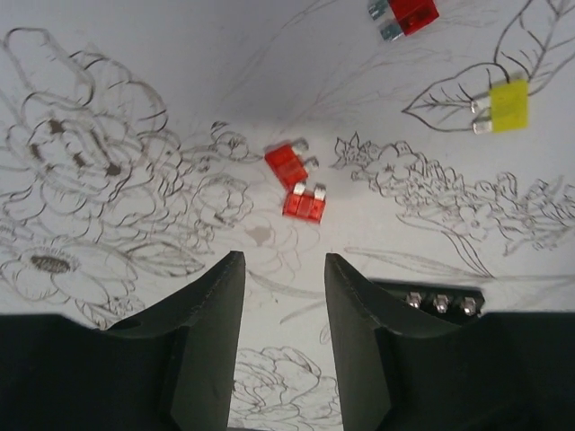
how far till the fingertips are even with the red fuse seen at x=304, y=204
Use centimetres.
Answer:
2.9 centimetres more.
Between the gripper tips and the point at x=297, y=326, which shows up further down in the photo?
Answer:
In the photo, the point at x=297, y=326 appears further down.
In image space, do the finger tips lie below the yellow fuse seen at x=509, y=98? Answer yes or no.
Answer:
Yes.
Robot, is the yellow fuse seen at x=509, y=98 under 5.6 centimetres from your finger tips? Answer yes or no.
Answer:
No
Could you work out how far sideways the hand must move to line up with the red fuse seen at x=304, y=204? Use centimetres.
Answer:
Best guess: 1.4 centimetres right.
